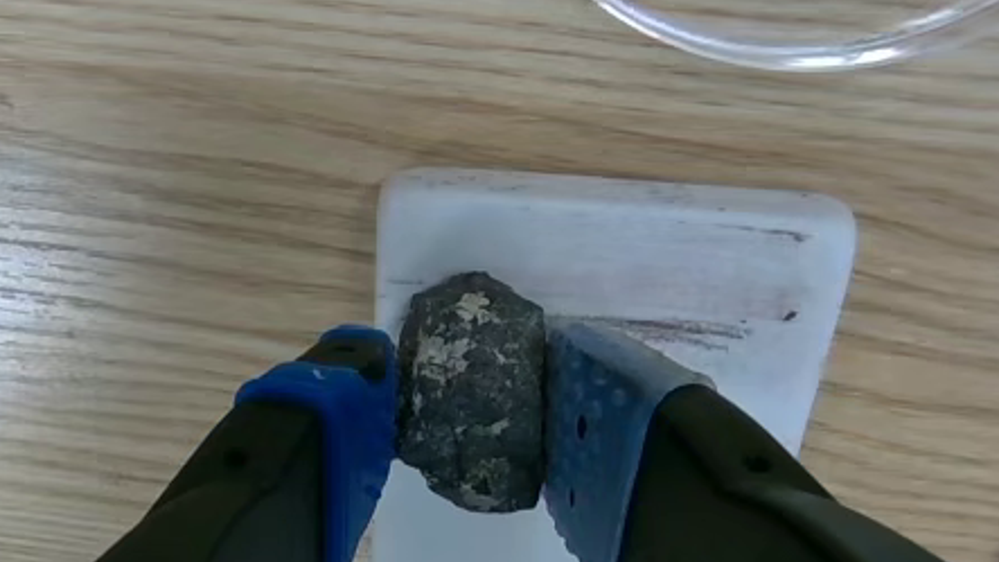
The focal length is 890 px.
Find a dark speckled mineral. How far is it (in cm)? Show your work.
Position in the image: (472, 335)
Opposite edges: (400, 391), (543, 393)
Size in pixels = √((543 - 400)² + (393 - 391)²) = 143 px
Actual size ≈ 2.1 cm
Depth = focal length · actual size / size in pixels = 890 · 2.1 / 143 = 13.1 cm
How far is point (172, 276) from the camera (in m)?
0.14
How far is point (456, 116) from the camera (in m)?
0.12
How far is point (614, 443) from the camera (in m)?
0.11
